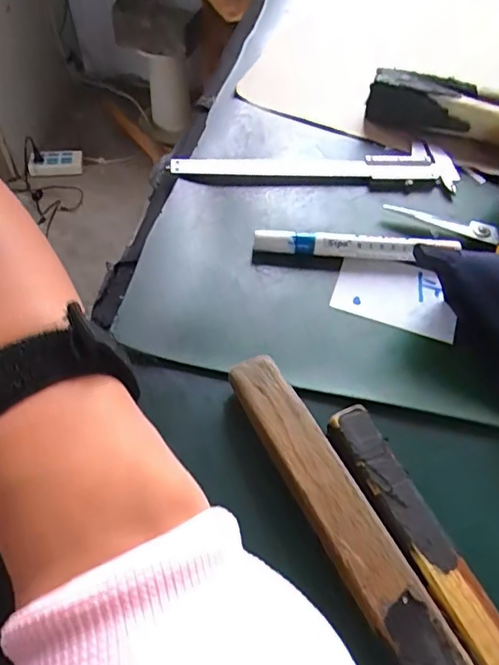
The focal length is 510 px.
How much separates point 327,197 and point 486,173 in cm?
14.3

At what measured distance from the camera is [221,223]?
1.265ft

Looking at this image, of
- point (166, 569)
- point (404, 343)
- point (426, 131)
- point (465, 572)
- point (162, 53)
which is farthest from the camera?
point (162, 53)

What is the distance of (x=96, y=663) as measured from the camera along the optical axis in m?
0.12

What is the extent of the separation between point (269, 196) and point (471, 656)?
1.027 ft

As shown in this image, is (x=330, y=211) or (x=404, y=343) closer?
(x=404, y=343)

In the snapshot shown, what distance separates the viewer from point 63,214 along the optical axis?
1.46 meters

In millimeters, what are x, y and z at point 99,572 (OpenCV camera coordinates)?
(-38, 60, 129)

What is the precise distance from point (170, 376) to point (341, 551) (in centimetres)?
13.5

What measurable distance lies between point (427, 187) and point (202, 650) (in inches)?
15.17

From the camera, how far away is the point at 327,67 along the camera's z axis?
64.4 centimetres

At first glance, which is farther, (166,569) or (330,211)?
(330,211)

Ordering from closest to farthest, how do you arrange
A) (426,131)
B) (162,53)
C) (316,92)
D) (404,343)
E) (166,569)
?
(166,569)
(404,343)
(426,131)
(316,92)
(162,53)

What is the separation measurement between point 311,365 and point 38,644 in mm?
216

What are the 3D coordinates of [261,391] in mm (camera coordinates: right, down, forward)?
(6, 32, 277)

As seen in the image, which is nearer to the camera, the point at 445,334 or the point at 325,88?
the point at 445,334

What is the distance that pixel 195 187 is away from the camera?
40.1cm

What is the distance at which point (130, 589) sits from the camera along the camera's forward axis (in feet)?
0.41

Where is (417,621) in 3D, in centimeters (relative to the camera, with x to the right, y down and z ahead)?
(7.2, 12.4, 22.1)

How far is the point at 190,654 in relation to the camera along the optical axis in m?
0.12

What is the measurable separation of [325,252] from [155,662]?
11.27 inches

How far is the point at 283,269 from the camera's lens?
1.183 feet

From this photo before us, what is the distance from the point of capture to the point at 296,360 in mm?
315
